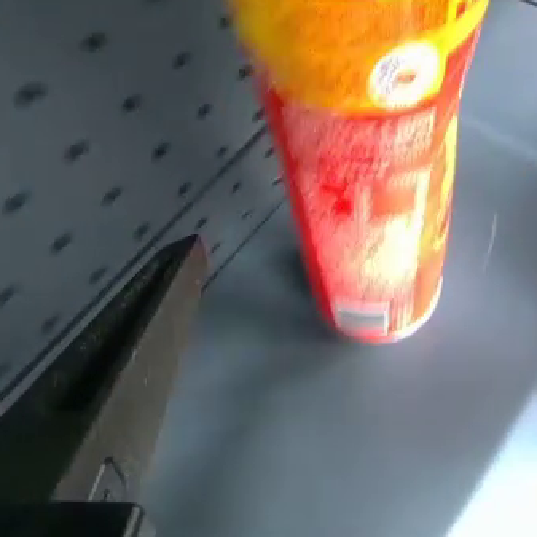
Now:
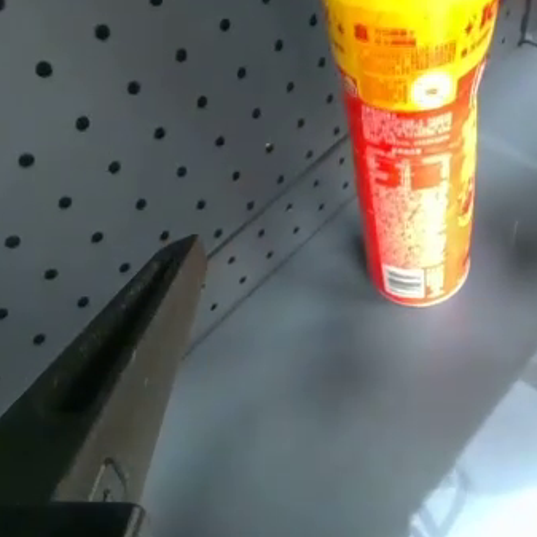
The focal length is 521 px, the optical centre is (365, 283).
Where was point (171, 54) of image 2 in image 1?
out of view
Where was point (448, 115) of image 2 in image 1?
[430, 113]
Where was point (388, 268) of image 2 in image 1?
[341, 303]
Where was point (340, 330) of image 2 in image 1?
[283, 378]
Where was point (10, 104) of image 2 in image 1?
out of view
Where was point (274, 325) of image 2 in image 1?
[197, 376]
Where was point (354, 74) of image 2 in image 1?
[270, 47]
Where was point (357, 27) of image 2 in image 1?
out of view
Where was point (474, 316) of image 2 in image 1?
[452, 348]
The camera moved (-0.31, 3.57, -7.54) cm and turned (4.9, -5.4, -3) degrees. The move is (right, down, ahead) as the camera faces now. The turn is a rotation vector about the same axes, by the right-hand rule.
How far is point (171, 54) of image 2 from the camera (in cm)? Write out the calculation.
In image 1: out of view, so can't triangulate
Depth by eye ≈ 21.0 cm
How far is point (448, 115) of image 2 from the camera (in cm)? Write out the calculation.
In image 1: (430, 113)
Lens distortion: small
Without the rotation = (430, 113) rotated by (-4.9, 5.4, 3) degrees = (486, 164)
Disparity in y = 164 − 115 = 49 px
Pixels from centre = 164 − 283 = -119 px
Depth = (focal length × move down − pixels from centre × move ahead) ÷ disparity = (521 × 3.57 − (-119) × (-7.54)) ÷ 49 = (1859.97 − 897.26) ÷ 49 = 962.71 ÷ 49 = 19.6 cm
